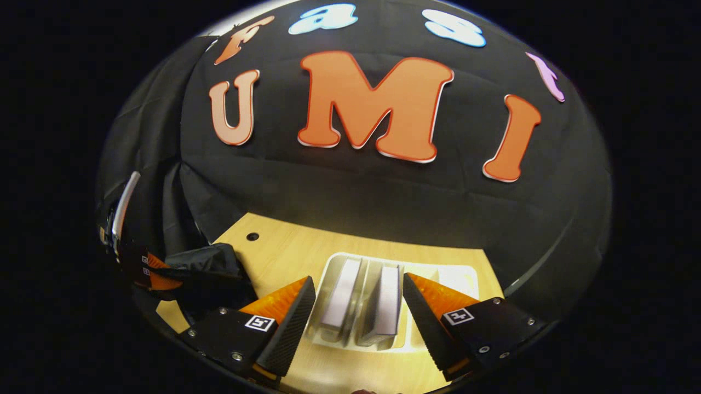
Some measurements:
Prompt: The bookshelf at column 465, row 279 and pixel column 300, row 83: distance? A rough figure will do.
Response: 70 cm.

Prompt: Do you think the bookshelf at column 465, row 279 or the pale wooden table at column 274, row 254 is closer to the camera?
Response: The bookshelf.

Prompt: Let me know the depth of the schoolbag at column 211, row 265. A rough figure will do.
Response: 34 cm.

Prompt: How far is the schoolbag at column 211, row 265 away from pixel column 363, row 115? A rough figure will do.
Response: 61 cm.

